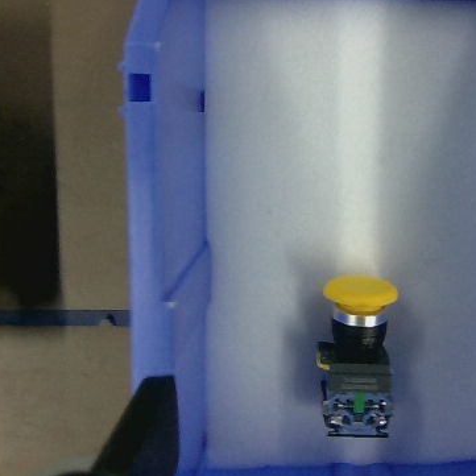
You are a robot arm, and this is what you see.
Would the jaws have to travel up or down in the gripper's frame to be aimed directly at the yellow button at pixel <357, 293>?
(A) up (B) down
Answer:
(B) down
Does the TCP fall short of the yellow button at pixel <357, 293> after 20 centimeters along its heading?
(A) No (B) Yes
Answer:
(A) No
